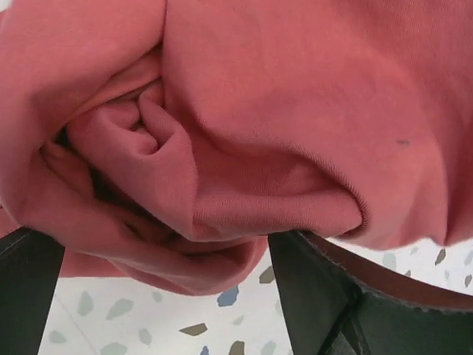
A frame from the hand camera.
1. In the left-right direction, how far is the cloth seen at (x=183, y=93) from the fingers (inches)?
For the fingers to line up with the cloth, the hand should shift 0.3 inches to the right.
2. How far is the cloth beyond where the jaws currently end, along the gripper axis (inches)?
Ignoring sideways offset, the cloth is ahead of the fingertips along the gripper's axis by 0.9 inches.
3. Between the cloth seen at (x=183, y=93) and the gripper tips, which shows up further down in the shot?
The gripper tips are further down in the shot.
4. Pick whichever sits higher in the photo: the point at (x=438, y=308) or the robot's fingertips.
In the photo, the robot's fingertips appear higher than the point at (x=438, y=308).
